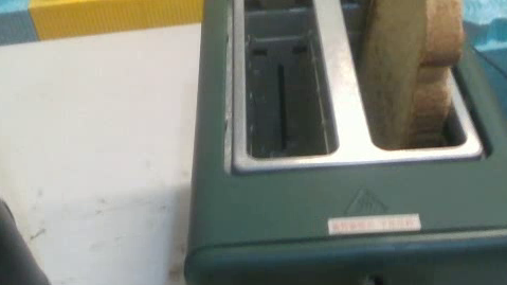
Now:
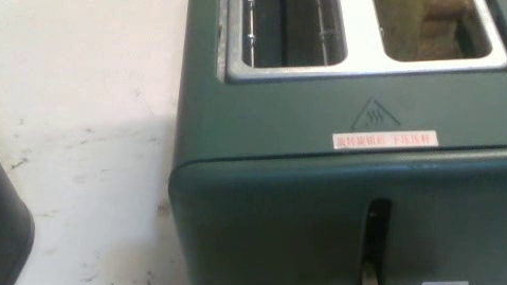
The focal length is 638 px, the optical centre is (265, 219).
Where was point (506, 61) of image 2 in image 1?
[479, 150]
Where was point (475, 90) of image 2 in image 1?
[453, 177]
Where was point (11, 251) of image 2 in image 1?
out of view
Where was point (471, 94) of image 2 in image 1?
[449, 181]
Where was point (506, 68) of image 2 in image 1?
[479, 156]
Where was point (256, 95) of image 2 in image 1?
[260, 185]
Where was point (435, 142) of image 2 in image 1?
[418, 225]
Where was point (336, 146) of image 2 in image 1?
[331, 231]
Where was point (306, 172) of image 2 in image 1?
[305, 254]
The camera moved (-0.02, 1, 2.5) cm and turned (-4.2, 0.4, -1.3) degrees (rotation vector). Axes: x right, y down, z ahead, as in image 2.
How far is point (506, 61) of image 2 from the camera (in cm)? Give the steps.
In image 1: (479, 150)
Lens distortion: small
Corrected for the turn = (479, 150) rotated by (4.2, -0.4, 1.3) degrees = (478, 107)
Disparity in y = 107 - 61 = 46 px
Pixels from centre = 107 - 219 = -112 px
Depth = (focal length · move down - pixels from centre · move ahead) / disparity = (638 · 1 - (-112) · 2.5) / 46 = (638 - (-280)) / 46 = 918 / 46 = 20.0 cm
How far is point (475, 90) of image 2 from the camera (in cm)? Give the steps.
In image 1: (453, 177)
Lens distortion: small
Corrected for the turn = (453, 177) rotated by (4.2, -0.4, 1.3) degrees = (451, 134)
Disparity in y = 134 - 90 = 44 px
Pixels from centre = 134 - 219 = -85 px
Depth = (focal length · move down - pixels from centre · move ahead) / disparity = (638 · 1 - (-85) · 2.5) / 44 = (638 - (-212.5)) / 44 = 850.5 / 44 = 19.3 cm
